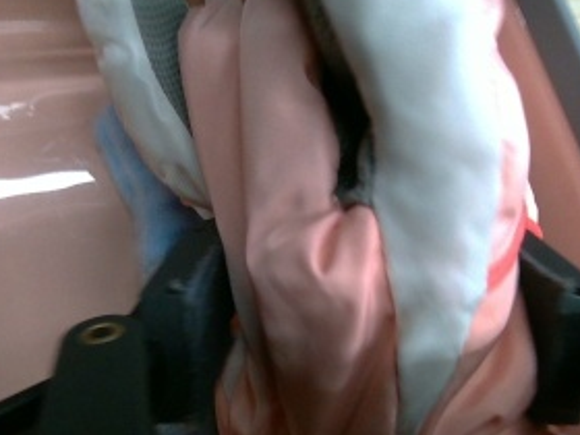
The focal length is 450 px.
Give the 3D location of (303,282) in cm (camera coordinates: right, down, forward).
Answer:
(0.2, 0.9, 6.4)

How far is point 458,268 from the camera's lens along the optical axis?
63mm

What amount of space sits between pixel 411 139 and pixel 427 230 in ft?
0.043

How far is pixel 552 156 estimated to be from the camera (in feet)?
0.438

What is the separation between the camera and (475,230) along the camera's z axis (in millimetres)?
63

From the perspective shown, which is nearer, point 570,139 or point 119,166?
point 570,139

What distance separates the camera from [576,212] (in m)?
0.130

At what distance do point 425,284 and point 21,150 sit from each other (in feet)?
0.441

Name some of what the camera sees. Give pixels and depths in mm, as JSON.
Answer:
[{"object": "pink glove", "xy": [340, 284], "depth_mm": 62}]

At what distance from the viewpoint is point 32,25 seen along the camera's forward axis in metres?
0.150

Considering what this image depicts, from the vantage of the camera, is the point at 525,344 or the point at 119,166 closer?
the point at 525,344

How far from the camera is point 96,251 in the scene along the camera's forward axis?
145 millimetres

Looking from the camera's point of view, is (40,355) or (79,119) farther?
(79,119)

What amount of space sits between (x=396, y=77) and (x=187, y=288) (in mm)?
44

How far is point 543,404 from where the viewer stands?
0.073 m

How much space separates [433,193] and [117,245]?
0.115m

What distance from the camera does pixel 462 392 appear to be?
0.228 ft

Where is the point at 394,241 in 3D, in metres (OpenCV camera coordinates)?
(0.015, 0.003, 0.065)
